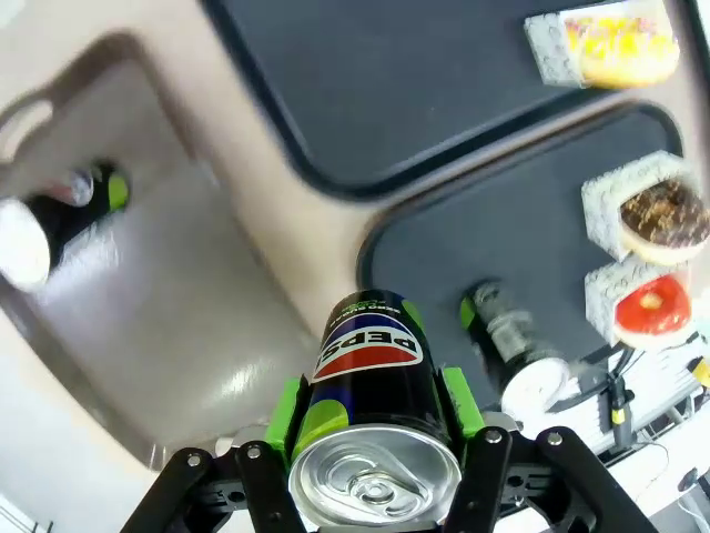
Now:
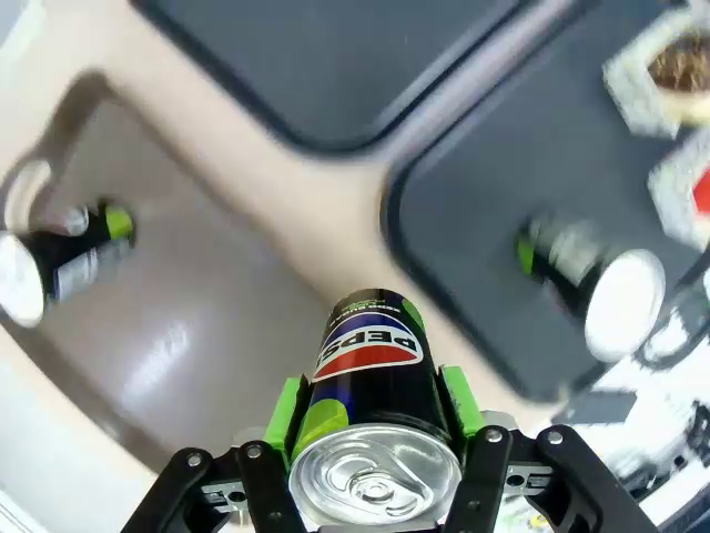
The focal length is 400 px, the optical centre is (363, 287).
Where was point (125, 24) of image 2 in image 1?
out of view
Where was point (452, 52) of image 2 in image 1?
[466, 133]
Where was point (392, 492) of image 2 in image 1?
moved
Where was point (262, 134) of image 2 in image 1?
[276, 150]
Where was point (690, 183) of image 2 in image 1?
[620, 296]
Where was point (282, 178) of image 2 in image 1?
[282, 194]
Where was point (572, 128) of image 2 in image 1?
[539, 223]
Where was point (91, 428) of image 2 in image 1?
[29, 361]
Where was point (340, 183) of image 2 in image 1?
[331, 214]
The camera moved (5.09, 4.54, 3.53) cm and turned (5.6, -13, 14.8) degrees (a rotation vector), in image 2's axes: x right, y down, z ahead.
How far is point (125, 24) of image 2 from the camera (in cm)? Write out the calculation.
In image 1: out of view, so can't triangulate
Estimated depth ≈ 22.1 cm
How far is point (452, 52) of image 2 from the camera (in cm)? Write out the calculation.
In image 1: (466, 133)
Lens distortion: too large to triangulate
Estimated depth ≈ 23.6 cm
